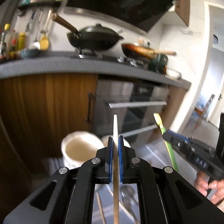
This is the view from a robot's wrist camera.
camera to the white ribbed utensil holder near (80, 149) distance pls
=> around 216 millimeters
camera to the copper pan near (138, 50) distance pls
=> around 659 millimeters
camera to the thin pale wooden utensil near (115, 130) distance pls
=> around 143 millimeters
camera to the grey kitchen counter near (47, 68) distance pls
=> around 286 millimeters
